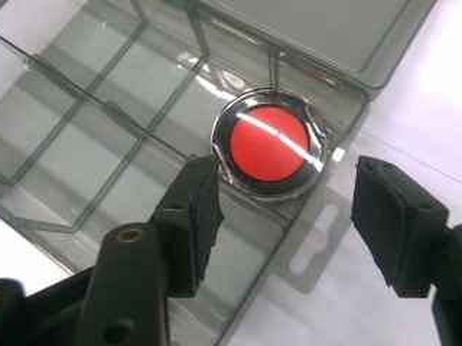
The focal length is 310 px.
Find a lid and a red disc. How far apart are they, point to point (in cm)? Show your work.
Lid: pixel (355, 32), depth ~ 18.6 cm
Red disc: pixel (267, 140), depth ~ 16.1 cm
Gap in the image plane ~ 8.6 cm
Depth gap = 18.6 - 16.1 = 2.5 cm
Straight-line distance = sqrt(gap in the image plane**2 + depth gap**2) = sqrt(8.6**2 + 2.5**2) = 9.0 cm
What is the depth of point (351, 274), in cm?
15.4
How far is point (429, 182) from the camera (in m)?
0.163
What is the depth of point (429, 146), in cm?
16.7
